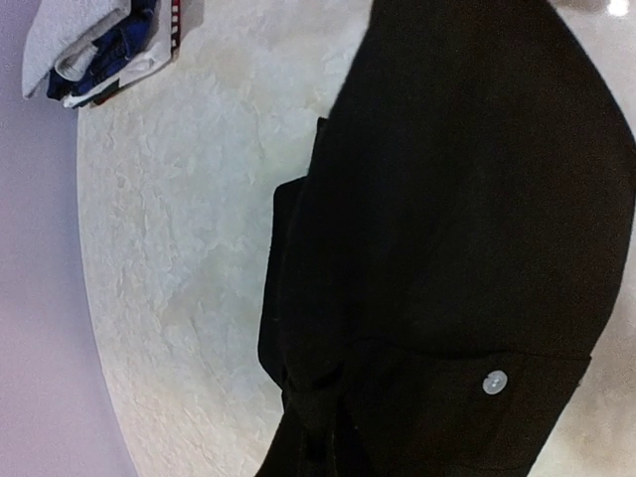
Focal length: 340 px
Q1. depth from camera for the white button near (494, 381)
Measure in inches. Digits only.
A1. 6.8

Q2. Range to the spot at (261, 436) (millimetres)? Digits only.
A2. 68

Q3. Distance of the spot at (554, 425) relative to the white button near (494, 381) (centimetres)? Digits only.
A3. 6.6

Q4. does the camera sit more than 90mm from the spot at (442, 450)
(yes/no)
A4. yes

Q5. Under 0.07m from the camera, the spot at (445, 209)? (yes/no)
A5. no

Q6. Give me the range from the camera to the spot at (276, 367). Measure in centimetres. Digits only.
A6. 26.8

